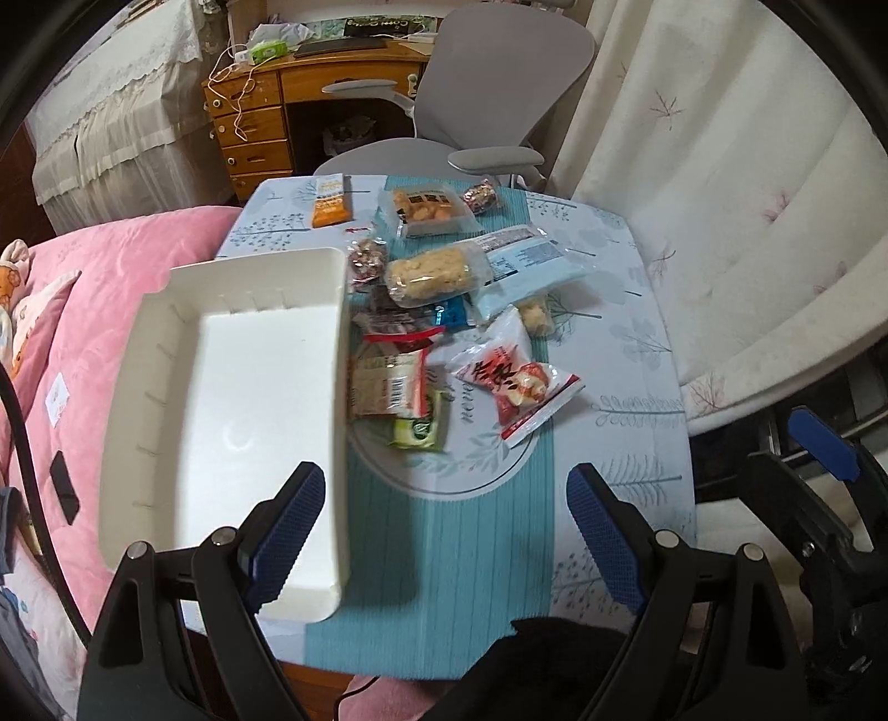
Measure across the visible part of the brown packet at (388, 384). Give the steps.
Actual size ≈ 5.9 cm
Edge pixels: (388, 355), (388, 416)
Size in the image = 416 − 355 = 61 px
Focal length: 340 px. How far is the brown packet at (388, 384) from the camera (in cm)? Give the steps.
Distance from the camera = focal length × actual size / size in the image = 340 × 5.9 / 61 = 32.9 cm
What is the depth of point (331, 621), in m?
0.242
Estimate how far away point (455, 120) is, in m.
0.728
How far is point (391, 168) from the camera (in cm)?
78.2
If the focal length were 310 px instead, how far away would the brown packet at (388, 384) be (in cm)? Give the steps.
Distance from the camera = focal length × actual size / size in the image = 310 × 5.9 / 61 = 30.0 cm
